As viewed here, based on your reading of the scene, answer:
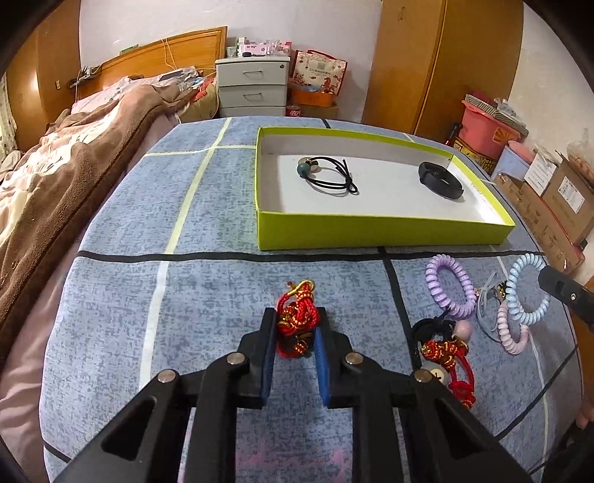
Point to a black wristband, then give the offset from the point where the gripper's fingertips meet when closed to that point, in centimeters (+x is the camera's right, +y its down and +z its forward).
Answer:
(440,180), offset (16.7, -12.1, 8.1)

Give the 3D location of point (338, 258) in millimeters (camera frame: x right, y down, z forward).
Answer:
(31, 2, 155)

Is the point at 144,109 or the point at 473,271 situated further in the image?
the point at 144,109

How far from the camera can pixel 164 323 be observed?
0.375 ft

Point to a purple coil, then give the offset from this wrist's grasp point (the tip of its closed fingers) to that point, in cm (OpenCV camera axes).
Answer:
[450,285], offset (12.2, -1.2, 1.5)

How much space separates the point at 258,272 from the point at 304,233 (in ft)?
0.124

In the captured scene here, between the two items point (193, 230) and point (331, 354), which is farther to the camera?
point (193, 230)

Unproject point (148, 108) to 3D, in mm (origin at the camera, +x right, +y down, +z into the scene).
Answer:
(-440, -447, 482)

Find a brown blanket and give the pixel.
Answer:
(74, 178)

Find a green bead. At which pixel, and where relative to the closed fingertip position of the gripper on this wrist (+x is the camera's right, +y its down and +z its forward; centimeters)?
(303, 169), offset (1.0, -11.6, 7.4)

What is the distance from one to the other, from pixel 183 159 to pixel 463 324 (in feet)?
1.019

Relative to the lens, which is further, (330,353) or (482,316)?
(482,316)

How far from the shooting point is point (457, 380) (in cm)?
10.0

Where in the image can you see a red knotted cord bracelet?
(299, 297)

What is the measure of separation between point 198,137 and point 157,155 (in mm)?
65

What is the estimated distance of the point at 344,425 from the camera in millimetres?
90

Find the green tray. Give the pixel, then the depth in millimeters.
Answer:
(371, 230), 145 millimeters

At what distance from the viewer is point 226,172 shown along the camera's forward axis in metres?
0.213

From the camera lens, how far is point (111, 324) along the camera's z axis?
105mm

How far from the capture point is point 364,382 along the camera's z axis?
0.065m

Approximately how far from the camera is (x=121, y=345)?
0.100 meters

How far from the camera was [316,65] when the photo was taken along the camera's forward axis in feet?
3.596

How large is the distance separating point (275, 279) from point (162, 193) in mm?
144
